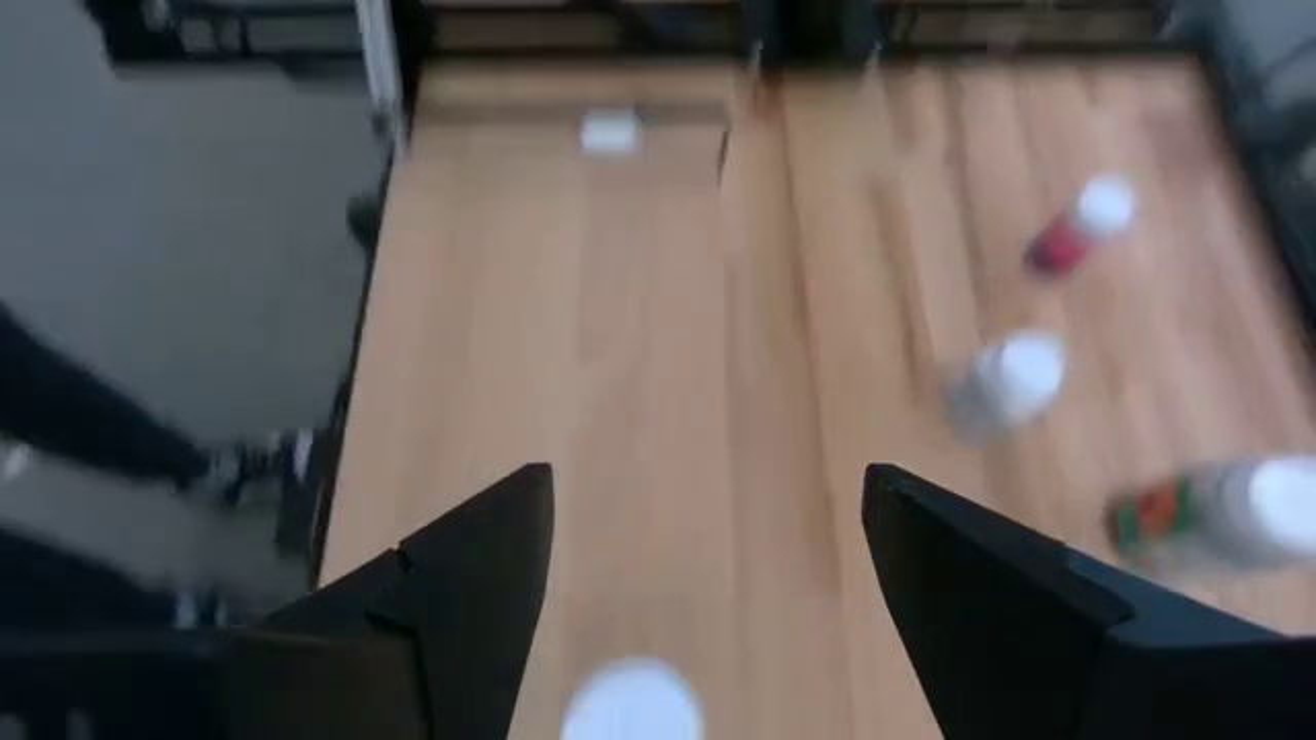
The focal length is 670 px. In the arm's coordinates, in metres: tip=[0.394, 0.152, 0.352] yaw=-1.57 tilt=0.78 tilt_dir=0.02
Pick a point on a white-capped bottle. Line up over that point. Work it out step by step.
White-capped bottle: pixel (632, 706)
Spot straight below the gripper: (689, 604)
Gap right in the image ≈ -0.022 m
Gap up in the image ≈ -0.039 m
Image right, in the arm's axes = (cos(yaw), sin(yaw)) = (cos(-1.57), sin(-1.57)) = (0.001, -1.000)
Image up, in the arm's axes = (-sin(yaw), cos(yaw)) = (1.000, 0.001)
Move = gap right · image right + gap up · image up = -0.022 · (0.001, -1.000) + (-0.039) · (1.000, 0.001) = (-0.039, 0.022) m
Goal = tip + move = (0.394, 0.152) + (-0.039, 0.022) = (0.355, 0.174) m
Length of the move = √((-0.039)² + 0.022²) = 0.045 m
Lined up before the move (within 0.02 m)? 0.045 ≥ 0.02, so no
